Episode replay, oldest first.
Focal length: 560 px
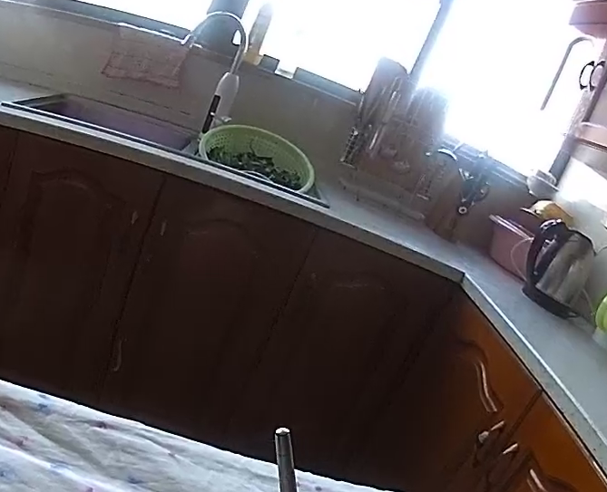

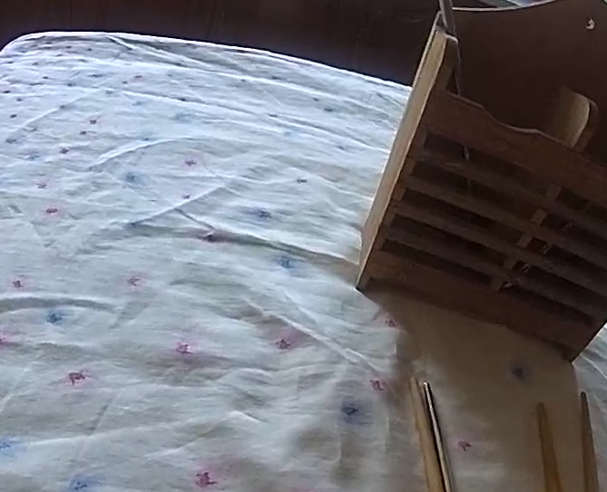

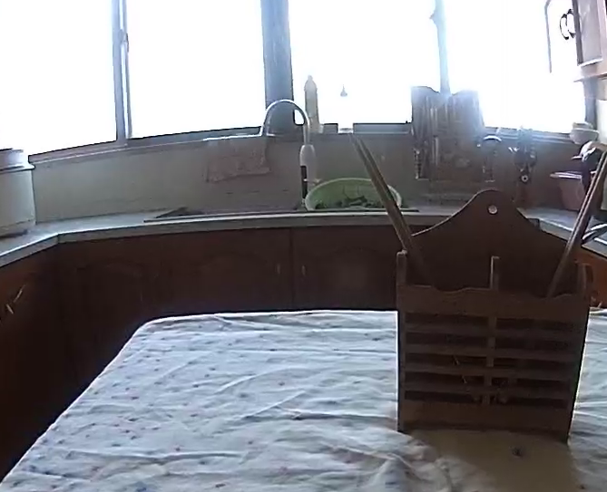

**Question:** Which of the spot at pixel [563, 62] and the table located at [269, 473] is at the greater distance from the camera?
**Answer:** Farther: the spot at pixel [563, 62]

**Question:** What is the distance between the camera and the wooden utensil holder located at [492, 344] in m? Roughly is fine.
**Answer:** About 0.4 m.

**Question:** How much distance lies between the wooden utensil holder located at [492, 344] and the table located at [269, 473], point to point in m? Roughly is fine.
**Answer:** The distance is about 0.2 m.

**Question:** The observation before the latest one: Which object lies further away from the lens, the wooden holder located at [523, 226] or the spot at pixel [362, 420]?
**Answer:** The wooden holder located at [523, 226] is the farther one.

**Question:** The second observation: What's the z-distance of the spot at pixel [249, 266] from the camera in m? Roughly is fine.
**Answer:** I'd estimate 0.3 m.

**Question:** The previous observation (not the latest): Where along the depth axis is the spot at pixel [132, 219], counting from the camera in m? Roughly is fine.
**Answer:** Depth: 0.3 m.

